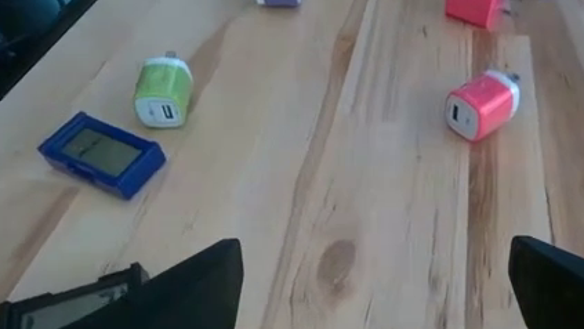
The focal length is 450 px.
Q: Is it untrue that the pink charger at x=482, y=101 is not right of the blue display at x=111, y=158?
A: yes
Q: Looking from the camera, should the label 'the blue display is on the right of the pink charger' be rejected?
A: yes
